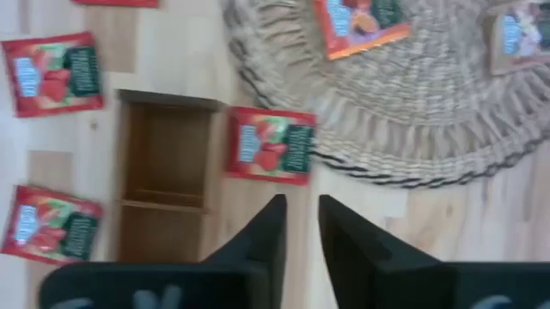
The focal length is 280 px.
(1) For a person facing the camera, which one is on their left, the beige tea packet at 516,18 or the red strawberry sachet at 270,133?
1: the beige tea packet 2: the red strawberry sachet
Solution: 1
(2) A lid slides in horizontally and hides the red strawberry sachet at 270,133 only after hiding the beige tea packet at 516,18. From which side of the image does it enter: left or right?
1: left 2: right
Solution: 2
